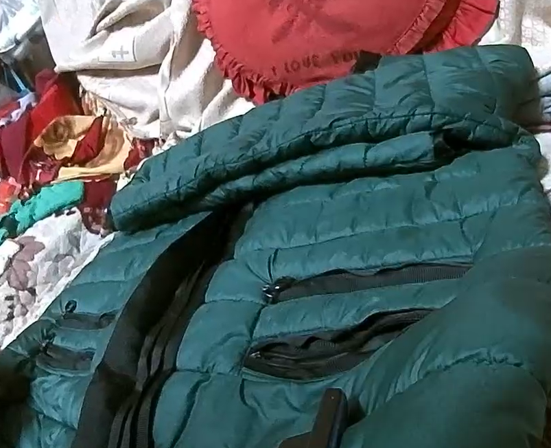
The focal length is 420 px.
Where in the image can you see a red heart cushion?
(341,14)

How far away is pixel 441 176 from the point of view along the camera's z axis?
241 mm

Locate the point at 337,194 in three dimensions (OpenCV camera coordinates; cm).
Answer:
(3.9, -1.9, 27.3)

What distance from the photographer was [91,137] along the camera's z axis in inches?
36.88

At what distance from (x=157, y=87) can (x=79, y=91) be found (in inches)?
13.17

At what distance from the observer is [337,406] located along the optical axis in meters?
0.101

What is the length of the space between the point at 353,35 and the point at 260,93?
17.2 cm

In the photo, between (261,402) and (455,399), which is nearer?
(455,399)

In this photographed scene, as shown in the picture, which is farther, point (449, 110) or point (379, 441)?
point (449, 110)

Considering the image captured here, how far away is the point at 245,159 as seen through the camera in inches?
12.48

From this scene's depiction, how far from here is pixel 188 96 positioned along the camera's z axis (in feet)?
2.293

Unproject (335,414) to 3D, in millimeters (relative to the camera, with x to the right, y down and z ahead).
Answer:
(14, 47, 97)

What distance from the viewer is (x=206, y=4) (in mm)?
583

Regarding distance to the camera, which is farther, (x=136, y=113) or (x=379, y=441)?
(x=136, y=113)

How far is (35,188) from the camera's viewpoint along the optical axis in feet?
2.842

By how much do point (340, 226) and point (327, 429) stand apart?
6.36 inches

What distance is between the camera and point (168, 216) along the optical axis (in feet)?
1.212

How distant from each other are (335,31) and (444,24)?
0.453ft
